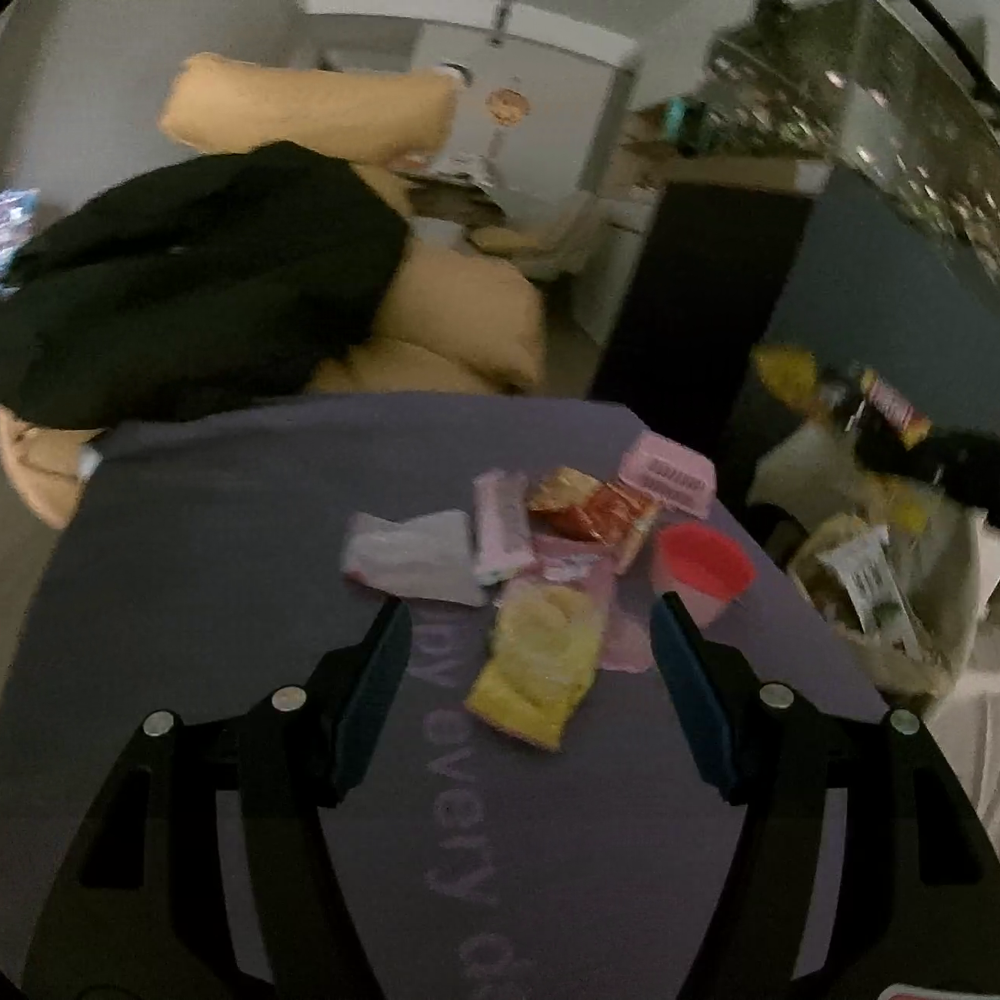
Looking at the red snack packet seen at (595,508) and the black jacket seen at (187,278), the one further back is the black jacket.
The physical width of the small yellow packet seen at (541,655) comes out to 5.3cm.
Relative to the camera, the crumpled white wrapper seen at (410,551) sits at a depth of 26.5cm.
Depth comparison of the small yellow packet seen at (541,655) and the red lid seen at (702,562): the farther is the red lid.
